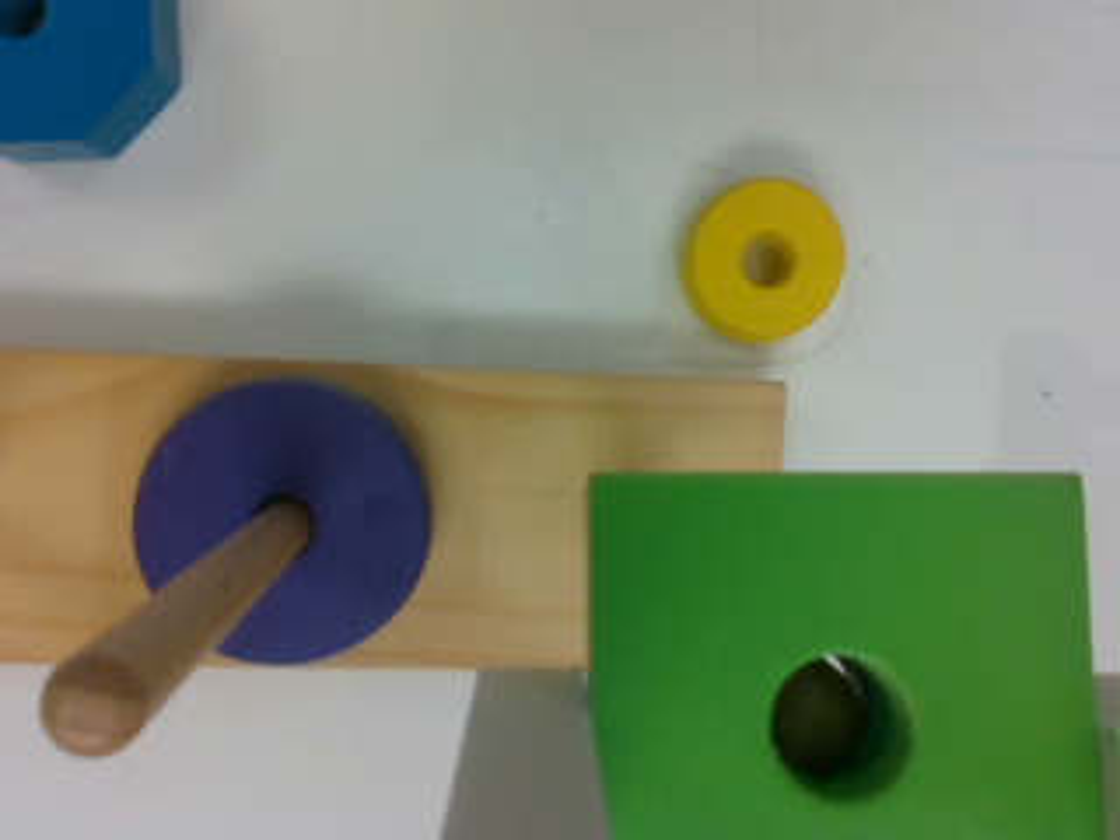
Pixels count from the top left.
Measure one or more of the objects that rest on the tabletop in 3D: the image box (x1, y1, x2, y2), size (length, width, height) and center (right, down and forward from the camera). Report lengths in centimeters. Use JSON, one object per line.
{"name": "yellow ring", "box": [682, 178, 844, 343], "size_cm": [4.6, 4.3, 1.7], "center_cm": [5.8, -4.6, 31.7]}

